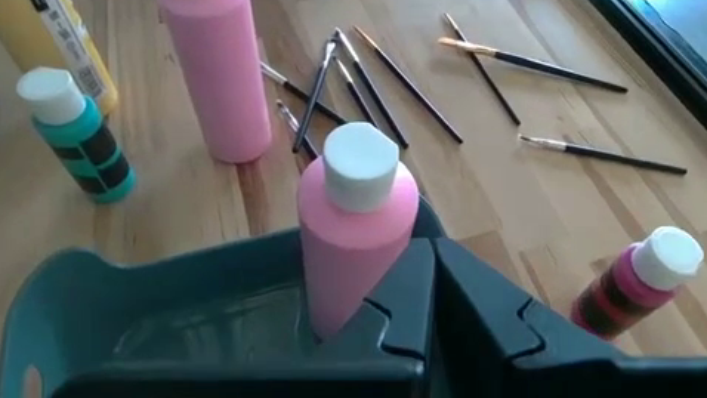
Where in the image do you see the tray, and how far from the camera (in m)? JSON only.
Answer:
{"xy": [74, 329], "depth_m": 0.258}

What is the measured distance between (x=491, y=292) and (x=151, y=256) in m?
0.296

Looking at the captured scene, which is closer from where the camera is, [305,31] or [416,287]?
[416,287]

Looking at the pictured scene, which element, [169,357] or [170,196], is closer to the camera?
[169,357]

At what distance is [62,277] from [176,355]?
0.265 feet

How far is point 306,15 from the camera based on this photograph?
47.0 centimetres

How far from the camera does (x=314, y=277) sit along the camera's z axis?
22.0cm

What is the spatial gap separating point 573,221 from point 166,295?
28.3cm

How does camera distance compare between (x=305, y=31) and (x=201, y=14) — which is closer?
(x=201, y=14)

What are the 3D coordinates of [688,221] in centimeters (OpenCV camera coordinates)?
(26.2, 1.8, 35.2)

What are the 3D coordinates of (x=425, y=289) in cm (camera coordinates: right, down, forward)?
(1.2, 1.4, 7.8)

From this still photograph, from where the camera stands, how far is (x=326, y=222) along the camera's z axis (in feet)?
0.600

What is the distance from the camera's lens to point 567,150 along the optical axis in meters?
0.385

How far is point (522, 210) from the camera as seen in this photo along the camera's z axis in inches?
13.94

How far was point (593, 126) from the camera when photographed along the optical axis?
0.403 m

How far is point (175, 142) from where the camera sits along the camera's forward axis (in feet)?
1.246

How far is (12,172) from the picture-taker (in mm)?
361

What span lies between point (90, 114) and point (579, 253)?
33.4cm
